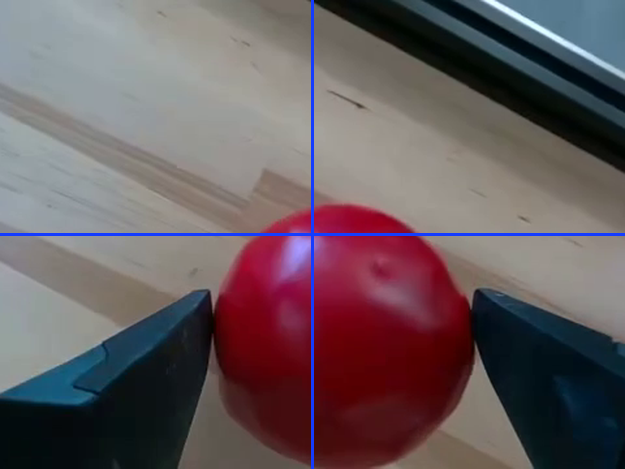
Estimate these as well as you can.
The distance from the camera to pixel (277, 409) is 9.3 centimetres.
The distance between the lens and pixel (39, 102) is 14.7 centimetres.
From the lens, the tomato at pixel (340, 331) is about 9.0 centimetres away.
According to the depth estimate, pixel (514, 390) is 8.8 centimetres from the camera.
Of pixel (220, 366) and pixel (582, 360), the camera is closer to pixel (582, 360).
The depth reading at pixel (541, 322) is 8.4 centimetres.
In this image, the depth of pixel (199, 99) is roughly 15.5 centimetres.
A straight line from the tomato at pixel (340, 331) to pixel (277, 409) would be 2.3 centimetres long.
